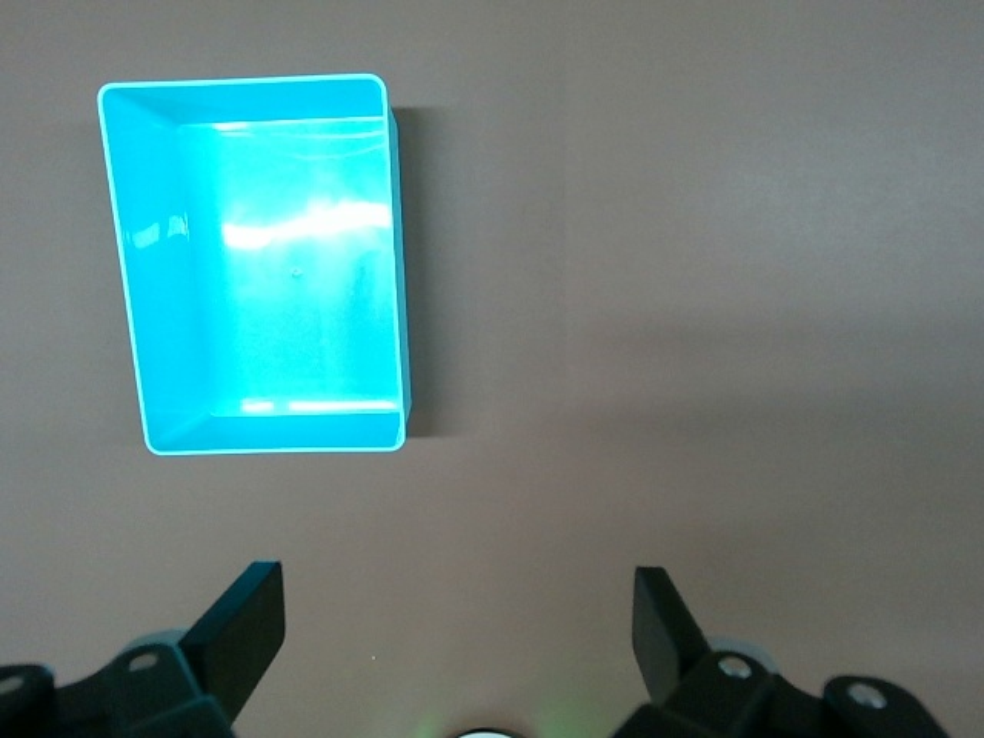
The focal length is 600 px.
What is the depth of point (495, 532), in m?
0.660
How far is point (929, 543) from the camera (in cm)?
65.9
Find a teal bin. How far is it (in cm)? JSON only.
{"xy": [254, 188], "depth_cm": 59.5}
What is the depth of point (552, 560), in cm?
66.6
